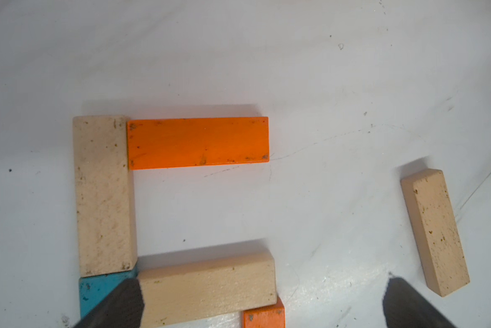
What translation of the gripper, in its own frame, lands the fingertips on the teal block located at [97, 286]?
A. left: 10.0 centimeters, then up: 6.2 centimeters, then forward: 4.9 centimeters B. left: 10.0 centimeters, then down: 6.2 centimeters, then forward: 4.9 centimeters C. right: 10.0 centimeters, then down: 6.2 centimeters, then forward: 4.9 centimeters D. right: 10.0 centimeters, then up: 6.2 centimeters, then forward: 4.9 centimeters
B.
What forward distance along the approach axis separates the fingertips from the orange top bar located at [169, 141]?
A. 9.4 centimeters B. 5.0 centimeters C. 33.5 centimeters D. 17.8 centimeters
A.
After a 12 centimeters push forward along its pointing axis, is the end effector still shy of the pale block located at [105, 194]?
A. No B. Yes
A.
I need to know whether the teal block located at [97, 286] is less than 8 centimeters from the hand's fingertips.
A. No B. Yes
A.
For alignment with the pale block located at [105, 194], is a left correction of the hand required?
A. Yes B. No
A.
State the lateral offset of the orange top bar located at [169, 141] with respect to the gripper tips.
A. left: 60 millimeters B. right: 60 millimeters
A.
